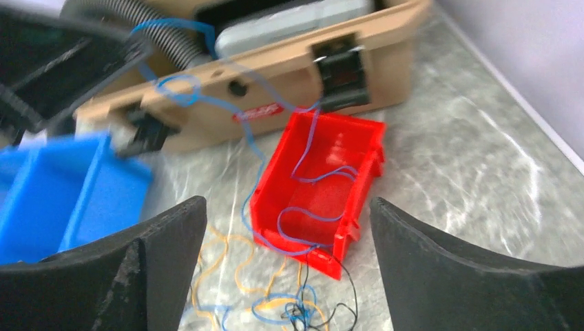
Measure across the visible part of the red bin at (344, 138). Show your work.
Physical size ≈ 18.4 cm
Edge pixels: (287, 256), (350, 116)
Size in the image = √((350 - 287)² + (256 - 116)²) = 154 px
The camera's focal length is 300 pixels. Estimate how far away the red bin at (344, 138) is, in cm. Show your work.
Distance = focal length · physical size / size in the image = 300 · 18.4 / 154 = 35.8 cm
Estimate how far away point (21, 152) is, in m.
0.506
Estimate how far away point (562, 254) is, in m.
0.301
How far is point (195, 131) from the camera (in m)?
0.454
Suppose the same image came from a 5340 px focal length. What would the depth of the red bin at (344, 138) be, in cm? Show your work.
Distance = focal length · physical size / size in the image = 5340 · 18.4 / 154 = 638.0 cm
